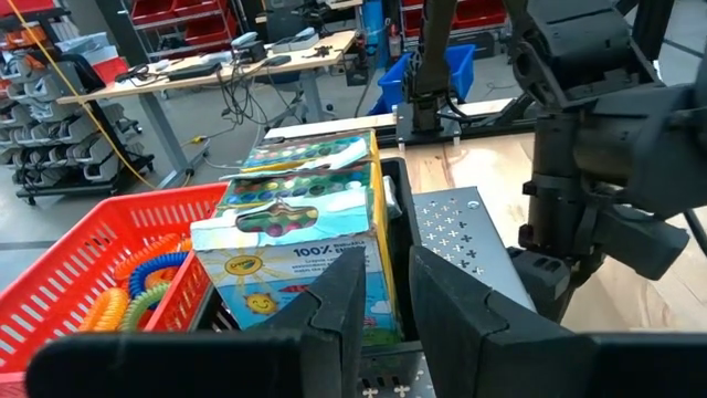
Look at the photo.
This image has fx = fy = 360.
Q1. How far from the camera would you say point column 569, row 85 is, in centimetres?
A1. About 25.4 centimetres.

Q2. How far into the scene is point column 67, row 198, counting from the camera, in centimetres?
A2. Its depth is about 277.0 centimetres.

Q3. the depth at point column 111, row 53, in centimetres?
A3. Looks like 225.2 centimetres.

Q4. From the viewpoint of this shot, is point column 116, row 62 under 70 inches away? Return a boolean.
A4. false

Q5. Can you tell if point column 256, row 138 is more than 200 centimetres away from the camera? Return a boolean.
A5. true

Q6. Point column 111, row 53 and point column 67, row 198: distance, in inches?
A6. 49.7 inches

